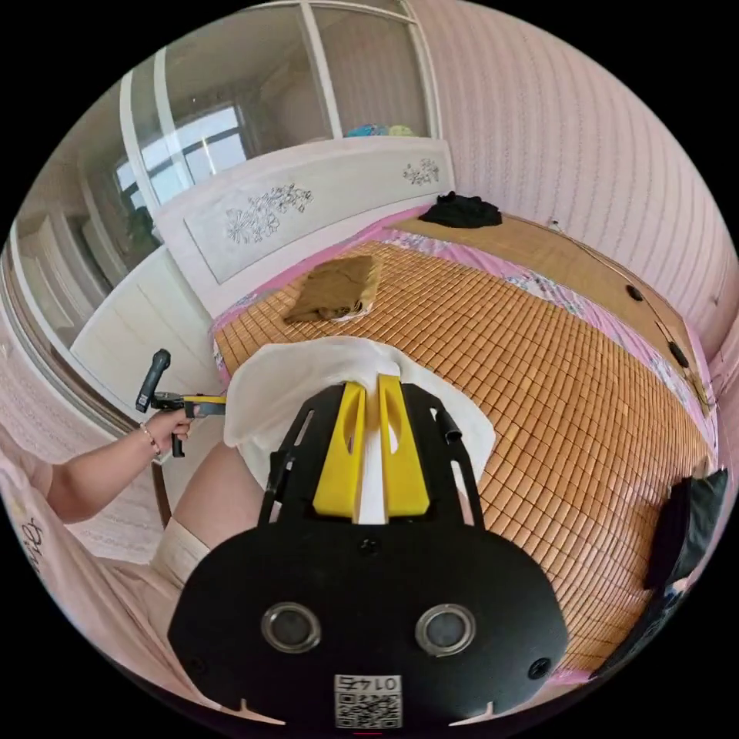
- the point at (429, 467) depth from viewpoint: 6.9 centimeters
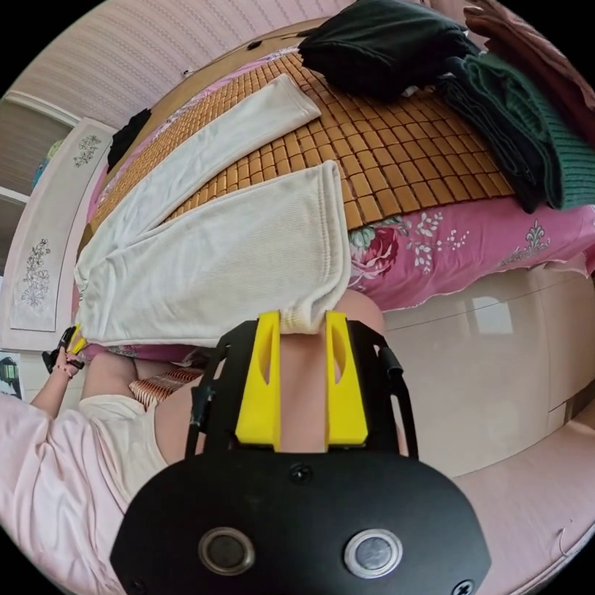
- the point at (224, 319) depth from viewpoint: 28.7 centimeters
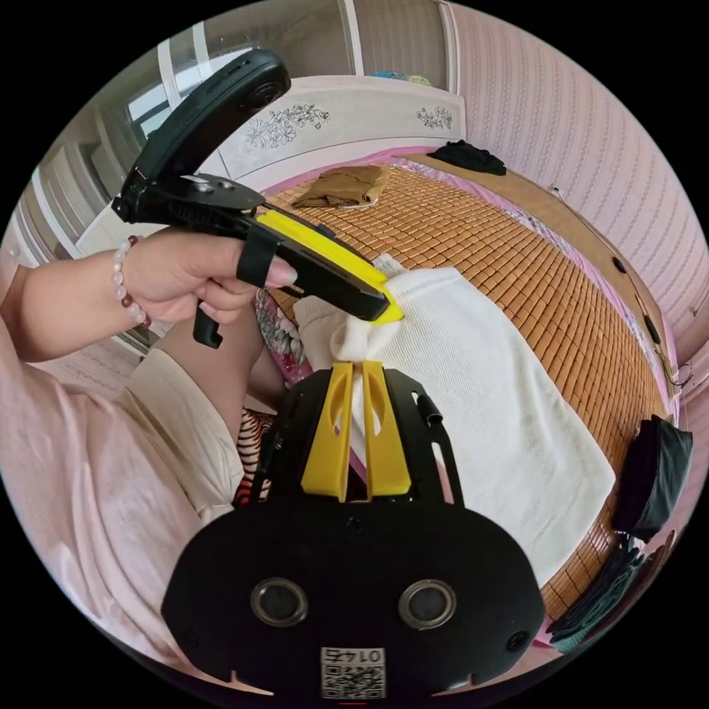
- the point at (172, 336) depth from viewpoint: 25.2 centimeters
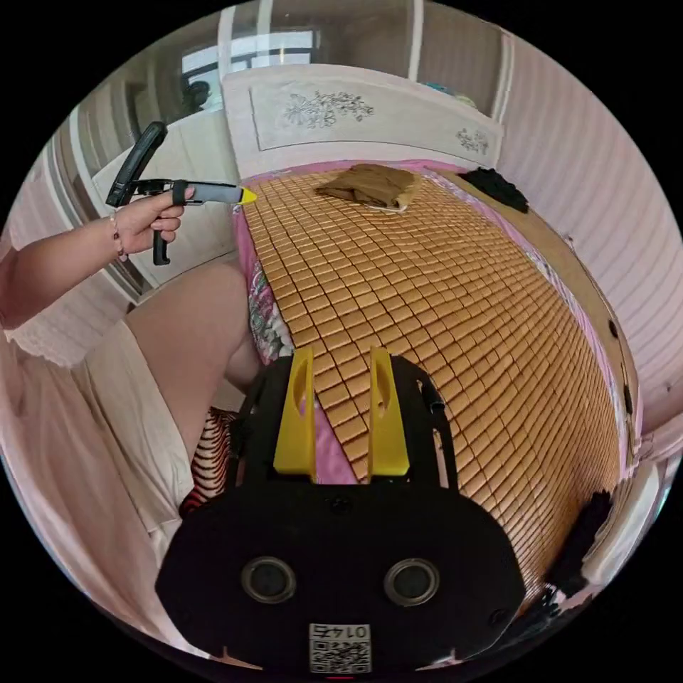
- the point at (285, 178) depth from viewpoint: 59.5 centimeters
